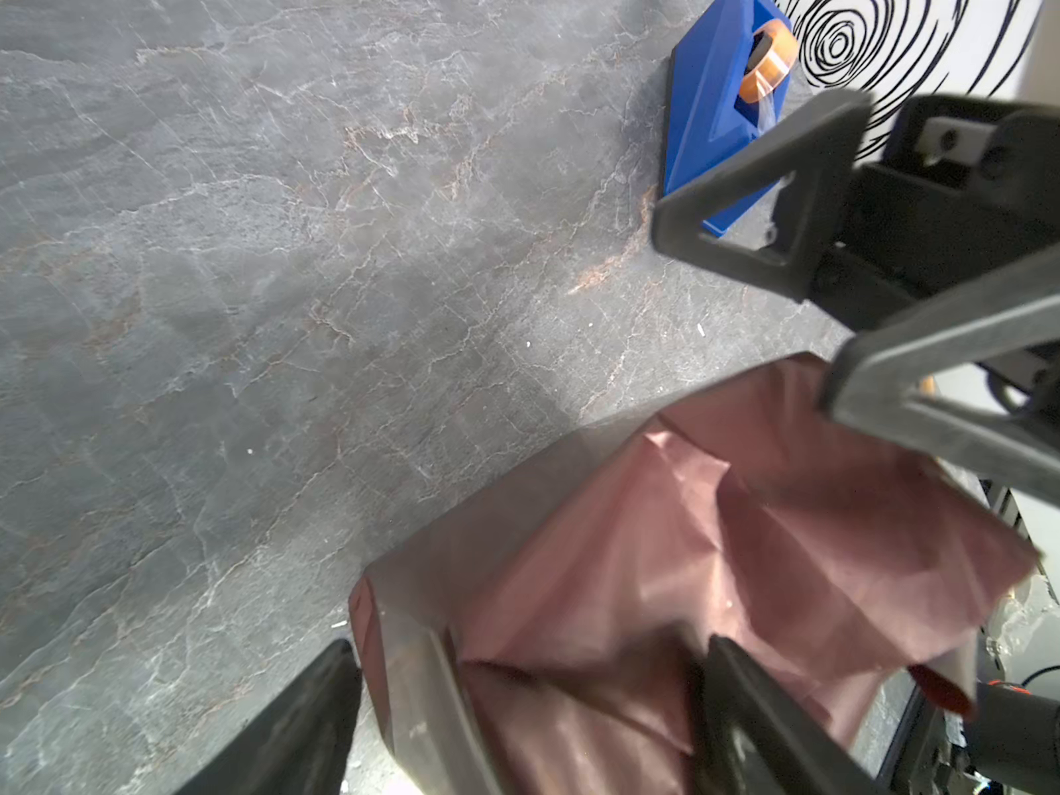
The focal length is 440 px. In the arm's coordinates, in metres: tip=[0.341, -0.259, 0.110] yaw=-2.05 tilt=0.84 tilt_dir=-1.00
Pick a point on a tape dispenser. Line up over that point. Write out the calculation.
Tape dispenser: pixel (712, 116)
Going straight down, the gripper lands at: (532, 653)
Offset right in the picture ≈ 0.174 m
Offset up in the picture ≈ 0.267 m
Picture right, in the arm's axes = (cos(yaw), sin(yaw)) = (cos(-2.05), sin(-2.05)) = (-0.461, -0.887)
Picture up, in the arm's axes = (-sin(yaw), cos(yaw)) = (0.887, -0.461)
Move = offset right · picture right + offset up · picture up = 0.174 · (-0.461, -0.887) + 0.267 · (0.887, -0.461) = (0.157, -0.277) m
New position = tip + move = (0.341, -0.259) + (0.157, -0.277) = (0.498, -0.536) m
Distance to move = √(0.157² + (-0.277)²) = 0.318 m
Lined up before the move (within 0.02 m)? 0.318 ≥ 0.02, so no
